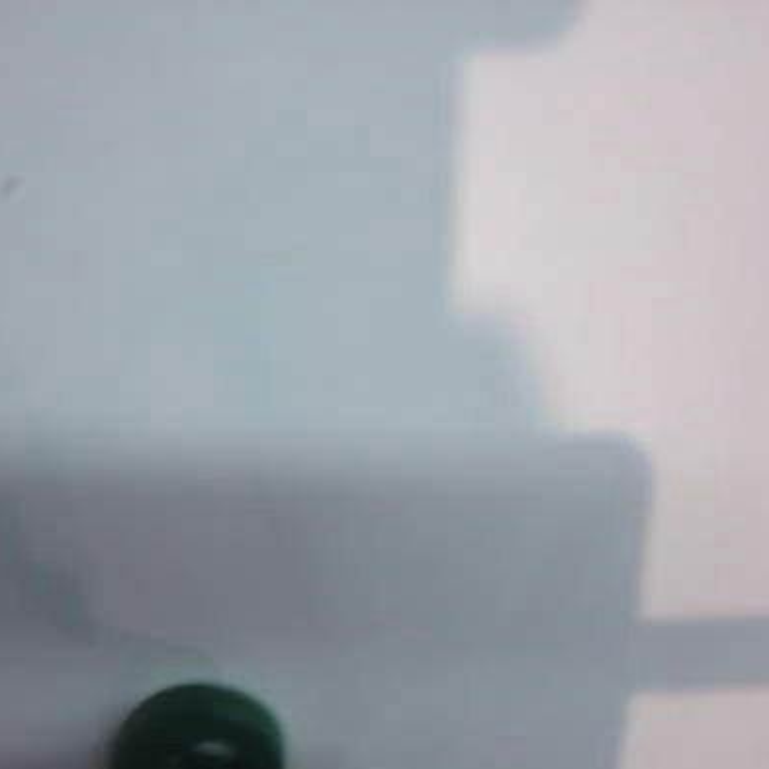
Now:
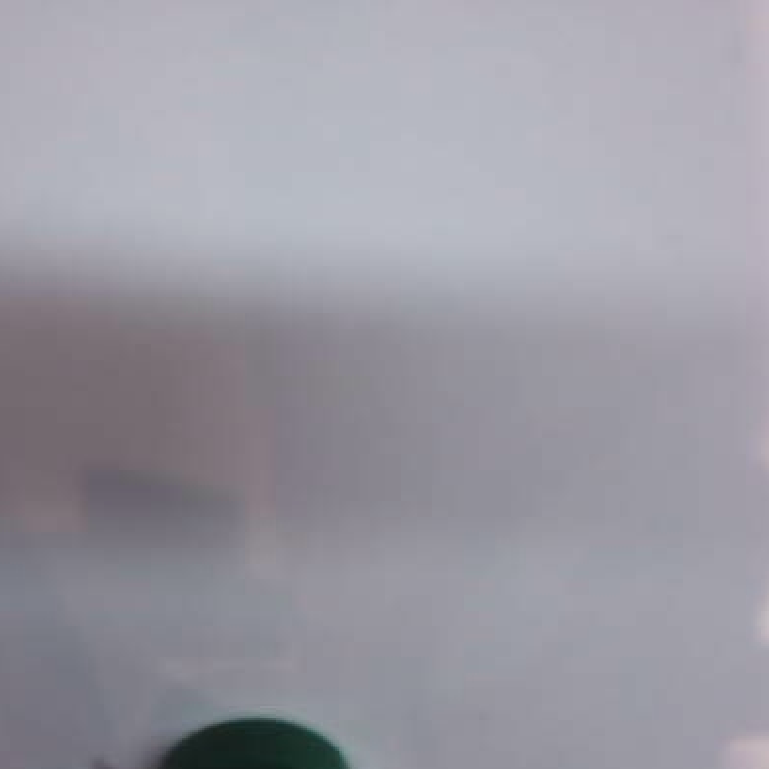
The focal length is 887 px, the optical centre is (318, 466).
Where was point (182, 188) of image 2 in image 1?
[219, 418]
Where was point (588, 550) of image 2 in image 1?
[516, 651]
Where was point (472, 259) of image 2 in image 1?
[414, 452]
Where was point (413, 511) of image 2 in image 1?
[387, 628]
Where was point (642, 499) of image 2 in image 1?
[551, 612]
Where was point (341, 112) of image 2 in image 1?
[322, 366]
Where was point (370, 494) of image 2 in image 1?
[355, 617]
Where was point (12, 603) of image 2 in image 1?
[92, 714]
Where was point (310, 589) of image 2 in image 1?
[314, 692]
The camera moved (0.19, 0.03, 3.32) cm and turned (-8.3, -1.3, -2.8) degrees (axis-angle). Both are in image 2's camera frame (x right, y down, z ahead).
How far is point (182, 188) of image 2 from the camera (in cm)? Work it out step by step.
In image 1: (219, 418)
Lens distortion: small
Corrected for the turn = (219, 418) rotated by (8.3, 1.3, 2.8) degrees = (243, 283)
Parallax in y = 283 − 188 = 95 px
Pixels from centre = 283 − 466 = -183 px
Depth = (focal length × move down − pixels from centre × move ahead) / parallax = (887 × 0.03 − (-183) × 3.32) / 95 = (26.61 − (-607.56)) / 95 = 634.17 / 95 = 6.7 cm
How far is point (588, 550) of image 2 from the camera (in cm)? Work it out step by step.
In image 1: (516, 651)
Lens distortion: small
Corrected for the turn = (516, 651) rotated by (8.3, 1.3, 2.8) degrees = (527, 530)
Parallax in x = 527 − 588 = -61 px
Pixels from centre = 527 − 318 = 209 px
Depth = (focal length × move right − pixels from centre × move ahead) / parallax = (887 × 0.19 − 209 × 3.32) / (-61) = (168.53 − 693.88) / (-61) = -525.35 / (-61) = 8.6 cm
